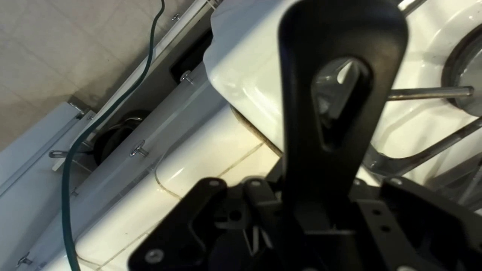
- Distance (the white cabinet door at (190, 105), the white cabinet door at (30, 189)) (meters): 0.718
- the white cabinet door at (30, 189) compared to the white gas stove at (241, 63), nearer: white gas stove
